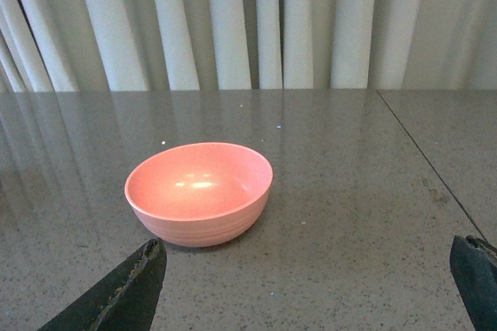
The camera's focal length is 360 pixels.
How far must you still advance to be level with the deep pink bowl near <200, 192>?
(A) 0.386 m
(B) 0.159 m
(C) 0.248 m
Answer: (C) 0.248 m
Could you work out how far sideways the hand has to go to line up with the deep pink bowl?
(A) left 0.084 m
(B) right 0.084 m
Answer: (A) left 0.084 m
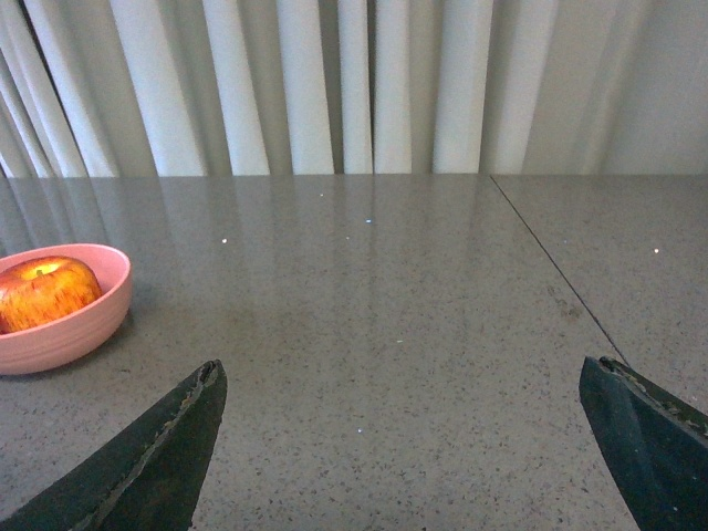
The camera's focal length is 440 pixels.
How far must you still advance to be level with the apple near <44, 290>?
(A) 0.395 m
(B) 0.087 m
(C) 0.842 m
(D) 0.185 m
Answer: (D) 0.185 m
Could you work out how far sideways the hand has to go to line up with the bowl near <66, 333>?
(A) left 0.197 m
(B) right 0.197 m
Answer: (A) left 0.197 m
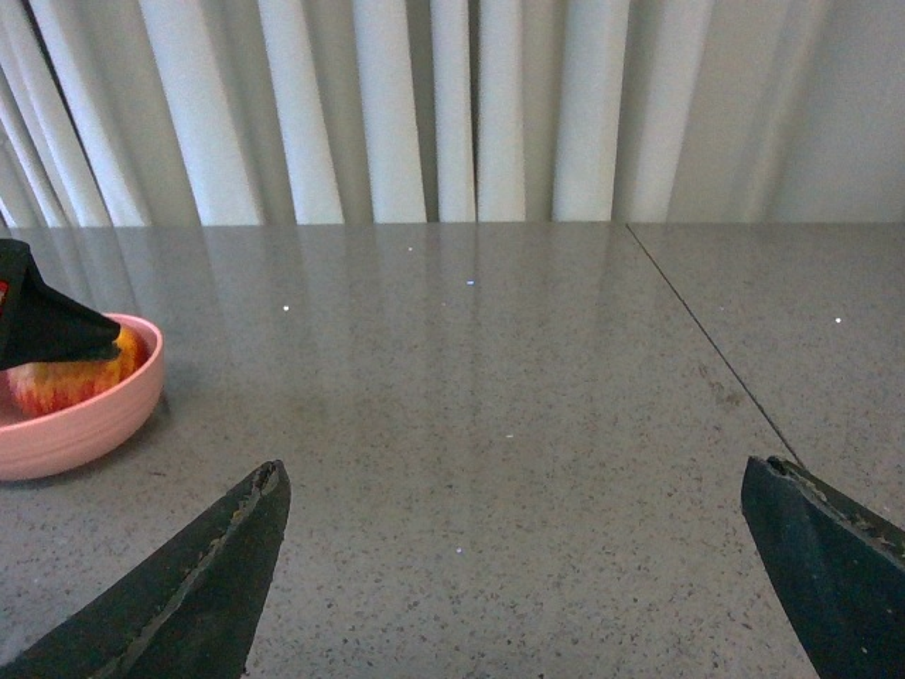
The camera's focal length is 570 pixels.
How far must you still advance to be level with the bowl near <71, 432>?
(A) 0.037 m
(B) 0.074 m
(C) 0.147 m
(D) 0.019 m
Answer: (C) 0.147 m
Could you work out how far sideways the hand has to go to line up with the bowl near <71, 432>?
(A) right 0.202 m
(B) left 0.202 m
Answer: (B) left 0.202 m
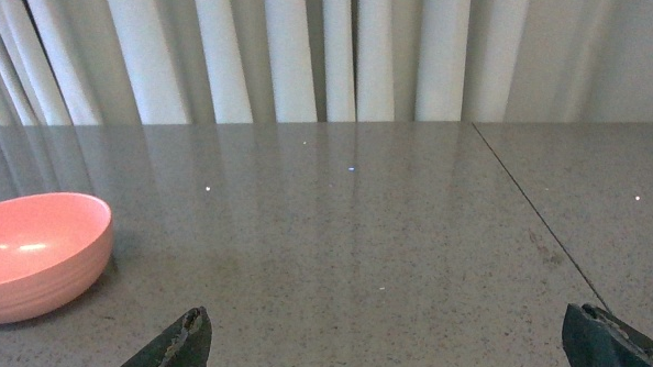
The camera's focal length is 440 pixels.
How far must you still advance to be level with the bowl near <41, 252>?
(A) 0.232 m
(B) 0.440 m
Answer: (A) 0.232 m
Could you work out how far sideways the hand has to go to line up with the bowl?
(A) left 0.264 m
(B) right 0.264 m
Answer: (A) left 0.264 m
